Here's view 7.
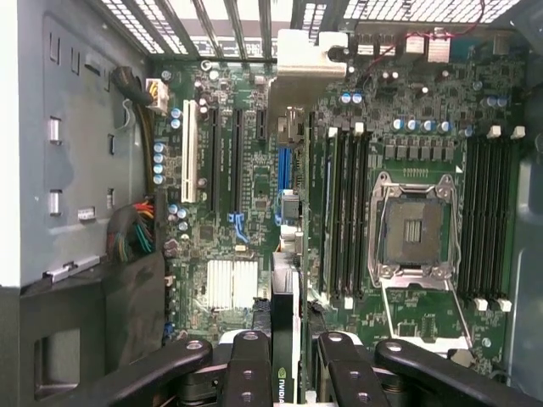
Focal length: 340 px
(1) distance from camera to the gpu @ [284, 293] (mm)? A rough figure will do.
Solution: about 135 mm
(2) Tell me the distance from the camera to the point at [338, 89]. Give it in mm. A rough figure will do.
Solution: about 290 mm
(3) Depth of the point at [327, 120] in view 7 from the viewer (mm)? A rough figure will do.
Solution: about 291 mm
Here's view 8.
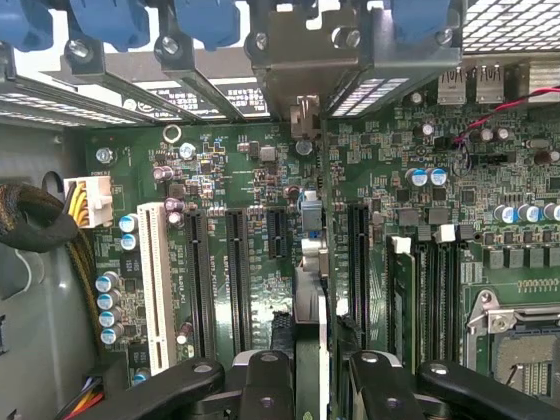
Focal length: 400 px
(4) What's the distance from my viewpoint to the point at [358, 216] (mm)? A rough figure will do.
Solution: about 196 mm
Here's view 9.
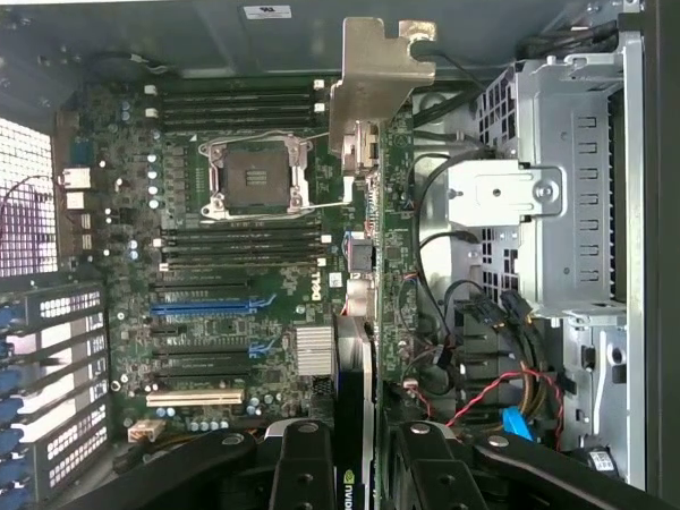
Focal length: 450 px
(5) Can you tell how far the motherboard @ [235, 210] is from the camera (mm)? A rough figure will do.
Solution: about 405 mm
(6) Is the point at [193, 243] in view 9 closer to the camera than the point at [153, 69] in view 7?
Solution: no
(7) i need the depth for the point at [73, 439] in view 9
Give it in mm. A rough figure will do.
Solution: about 344 mm
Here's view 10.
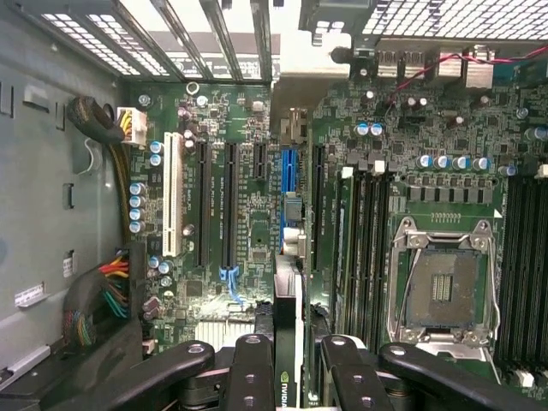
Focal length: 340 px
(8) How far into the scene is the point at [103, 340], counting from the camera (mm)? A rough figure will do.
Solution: about 189 mm
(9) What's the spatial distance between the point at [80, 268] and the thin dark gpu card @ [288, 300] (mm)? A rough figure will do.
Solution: about 141 mm
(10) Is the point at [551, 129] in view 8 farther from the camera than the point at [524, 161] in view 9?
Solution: no
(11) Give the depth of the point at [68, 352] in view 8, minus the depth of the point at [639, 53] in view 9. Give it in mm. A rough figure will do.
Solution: -76 mm
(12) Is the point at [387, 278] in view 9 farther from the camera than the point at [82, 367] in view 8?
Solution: yes
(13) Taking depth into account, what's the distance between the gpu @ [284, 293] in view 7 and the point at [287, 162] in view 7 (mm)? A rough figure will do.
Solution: about 172 mm
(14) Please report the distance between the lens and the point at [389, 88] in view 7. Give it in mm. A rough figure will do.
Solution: about 279 mm
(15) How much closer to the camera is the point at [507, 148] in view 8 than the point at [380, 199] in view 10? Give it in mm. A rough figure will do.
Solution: 48 mm
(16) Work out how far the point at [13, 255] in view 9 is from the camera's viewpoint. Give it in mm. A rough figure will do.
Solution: about 314 mm
